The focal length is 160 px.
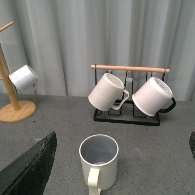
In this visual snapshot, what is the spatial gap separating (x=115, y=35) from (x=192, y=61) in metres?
0.303

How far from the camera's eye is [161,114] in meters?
0.585

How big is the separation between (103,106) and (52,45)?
0.990ft

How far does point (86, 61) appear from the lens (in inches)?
24.75

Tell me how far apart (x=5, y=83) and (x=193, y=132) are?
0.591m

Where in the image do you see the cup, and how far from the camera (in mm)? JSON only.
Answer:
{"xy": [99, 161], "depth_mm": 413}

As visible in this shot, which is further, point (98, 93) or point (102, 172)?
point (98, 93)

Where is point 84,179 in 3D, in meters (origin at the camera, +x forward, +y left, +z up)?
(0.361, 0.028, -0.184)

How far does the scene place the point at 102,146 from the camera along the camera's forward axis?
381 millimetres

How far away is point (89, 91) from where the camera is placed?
696 mm

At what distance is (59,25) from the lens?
23.28 inches

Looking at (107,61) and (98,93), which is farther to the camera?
(107,61)

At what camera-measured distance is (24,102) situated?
65.8cm

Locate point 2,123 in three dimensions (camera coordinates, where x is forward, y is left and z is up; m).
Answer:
(0.569, 0.325, -0.089)

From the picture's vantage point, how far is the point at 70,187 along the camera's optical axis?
0.360 m

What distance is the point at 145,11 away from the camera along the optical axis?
544mm

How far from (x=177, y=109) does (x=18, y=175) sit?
0.643 metres

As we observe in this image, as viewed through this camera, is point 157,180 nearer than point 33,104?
Yes
